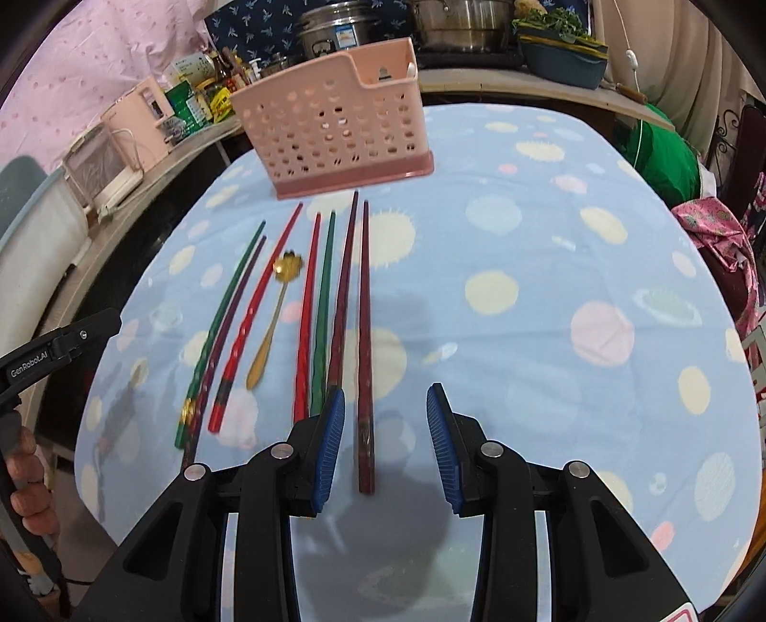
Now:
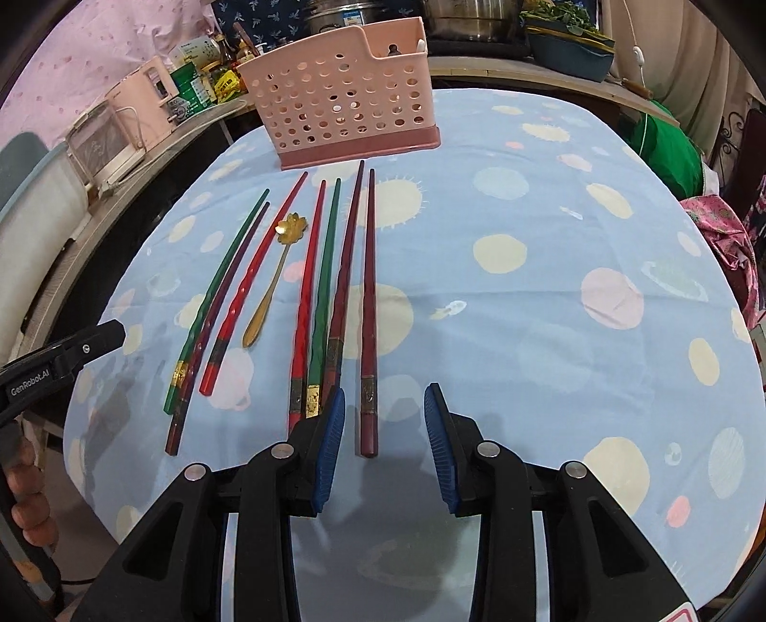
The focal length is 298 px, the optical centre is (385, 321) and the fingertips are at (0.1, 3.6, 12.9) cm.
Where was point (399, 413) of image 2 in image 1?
[393, 455]
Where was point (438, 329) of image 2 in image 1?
[431, 373]
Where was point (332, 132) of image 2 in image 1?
[326, 162]
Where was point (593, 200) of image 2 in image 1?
[586, 226]
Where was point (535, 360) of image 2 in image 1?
[524, 402]
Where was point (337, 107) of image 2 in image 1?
[329, 137]
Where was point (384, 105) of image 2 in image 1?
[375, 133]
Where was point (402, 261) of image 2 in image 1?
[396, 302]
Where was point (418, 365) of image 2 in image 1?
[411, 409]
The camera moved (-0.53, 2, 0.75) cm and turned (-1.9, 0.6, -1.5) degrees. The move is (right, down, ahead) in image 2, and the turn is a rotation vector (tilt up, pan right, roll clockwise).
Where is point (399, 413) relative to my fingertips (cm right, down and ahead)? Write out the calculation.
Same point in image 1: (393, 455)
Lens distortion: too large to triangulate
Estimated depth ≈ 13.6 cm
Right of the camera ≈ 0.7 cm
Down from the camera ≈ 4.4 cm
Offset = (right, down, depth) − fingertips = (0.7, 4.4, 13.6) − (0.1, 3.6, 12.9) = (0.6, 0.8, 0.7) cm
Would the fingertips close on that exact spot? yes
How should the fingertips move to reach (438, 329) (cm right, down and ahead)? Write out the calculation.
Same point in image 1: (431, 373)
Lens distortion: small
Corrected for the turn = (431, 373) rotated by (1.9, -0.6, 1.5) degrees = (426, 364)
Shift in y = 364 − 329 = 35 px
Pixels from centre = 364 − 321 = 43 px
Depth = (focal length × move down − pixels from centre × move ahead) ÷ shift = (298 × 2 − 43 × 0.75) ÷ 35 = (596 − 32.25) ÷ 35 = 563.75 ÷ 35 = 16.1 cm
Right of the camera = (x − centre x) × depth ÷ focal length = (438 − 385) × 16.1 ÷ 298 = 2.9 cm
Down from the camera = (y − centre y) × depth ÷ focal length = (329 − 321) × 16.1 ÷ 298 = 0.4 cm
Offset = (right, down, depth) − fingertips = (2.9, 0.4, 16.1) − (0.1, 3.6, 12.9) = (2.8, -3.2, 3.2) cm
Would the fingertips close on that exact spot? no
